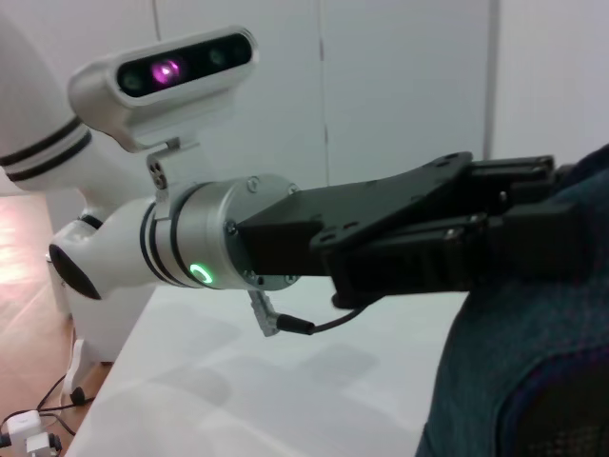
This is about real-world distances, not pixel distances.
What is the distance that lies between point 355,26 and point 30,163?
86.2 centimetres

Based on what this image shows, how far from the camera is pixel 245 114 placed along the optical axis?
3.938ft

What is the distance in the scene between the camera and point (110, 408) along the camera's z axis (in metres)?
0.396

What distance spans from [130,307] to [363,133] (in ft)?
2.640

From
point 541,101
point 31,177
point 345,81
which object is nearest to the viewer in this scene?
point 31,177

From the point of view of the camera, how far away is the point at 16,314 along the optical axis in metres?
2.054

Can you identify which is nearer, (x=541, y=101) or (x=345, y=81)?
(x=541, y=101)

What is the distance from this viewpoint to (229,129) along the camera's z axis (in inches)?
48.24

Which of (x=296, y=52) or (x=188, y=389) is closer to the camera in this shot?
(x=188, y=389)

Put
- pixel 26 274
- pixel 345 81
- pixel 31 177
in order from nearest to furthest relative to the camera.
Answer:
pixel 31 177, pixel 345 81, pixel 26 274

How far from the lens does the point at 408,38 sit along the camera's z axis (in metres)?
1.092

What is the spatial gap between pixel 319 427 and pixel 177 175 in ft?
0.615

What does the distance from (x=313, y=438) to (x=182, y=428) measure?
8.6cm

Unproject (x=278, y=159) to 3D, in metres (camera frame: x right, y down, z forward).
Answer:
(-0.071, -0.153, 1.239)

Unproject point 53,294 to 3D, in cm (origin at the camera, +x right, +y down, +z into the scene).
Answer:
(-97.1, 24.2, 219.4)

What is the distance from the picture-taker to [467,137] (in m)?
1.171

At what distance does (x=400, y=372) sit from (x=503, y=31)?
0.817m

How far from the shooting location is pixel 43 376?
1.680 meters

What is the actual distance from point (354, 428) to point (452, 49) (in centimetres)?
89.1

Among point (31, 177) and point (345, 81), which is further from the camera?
point (345, 81)

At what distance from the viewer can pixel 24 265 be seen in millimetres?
2463

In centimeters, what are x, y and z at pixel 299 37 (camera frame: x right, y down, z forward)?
(-2.3, -37.1, 111.2)

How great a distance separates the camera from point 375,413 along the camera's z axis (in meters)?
0.388
